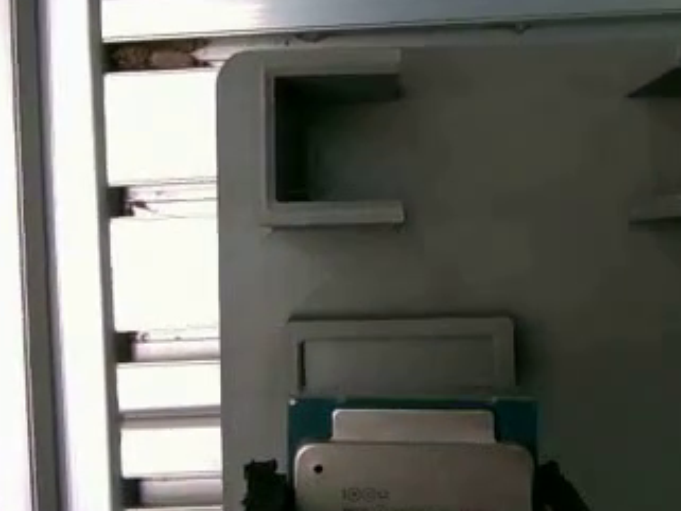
**How far does the grey fixture plate at (x=635, y=306) lie from the point of view of this shot, in centimetres? Leave out the unit.**
21.9

**what depth is the spot at pixel (x=425, y=191) at
(Unit: centimetres) Leave out the unit.**
22.0

